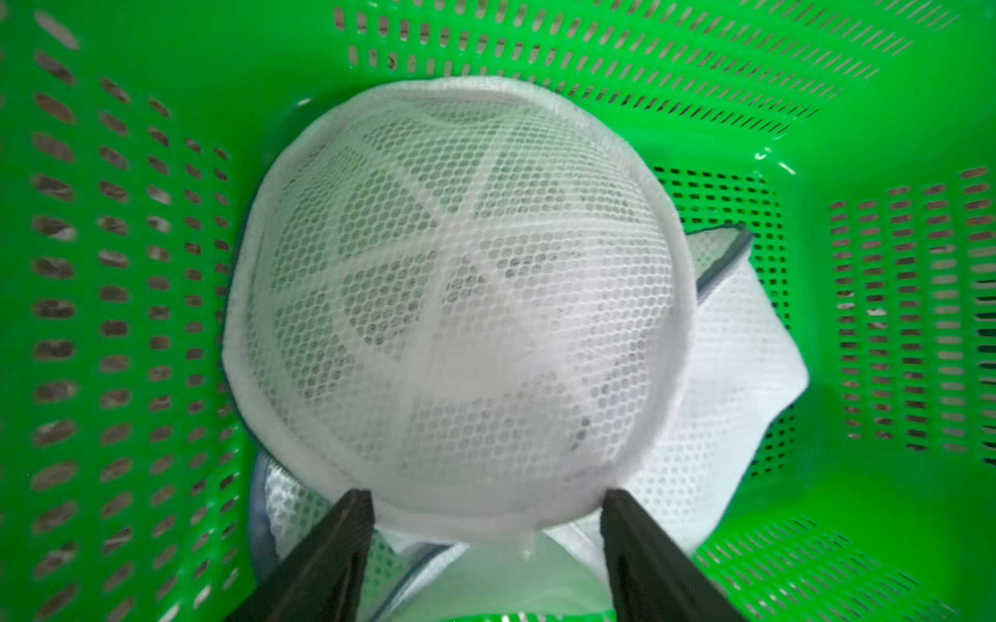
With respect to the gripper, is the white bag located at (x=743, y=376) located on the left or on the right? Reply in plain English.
Relative to my fingers, the white bag located at (x=743, y=376) is on my right.

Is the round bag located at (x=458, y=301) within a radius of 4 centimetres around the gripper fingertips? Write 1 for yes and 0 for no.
0

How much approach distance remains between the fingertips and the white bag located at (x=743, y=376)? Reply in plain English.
Moving straight along its axis, the tool tip reaches the level of the white bag located at (x=743, y=376) after 4.0 centimetres.

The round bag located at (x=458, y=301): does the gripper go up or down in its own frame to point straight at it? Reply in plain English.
In the gripper's frame, the vertical direction toward the round bag located at (x=458, y=301) is up.

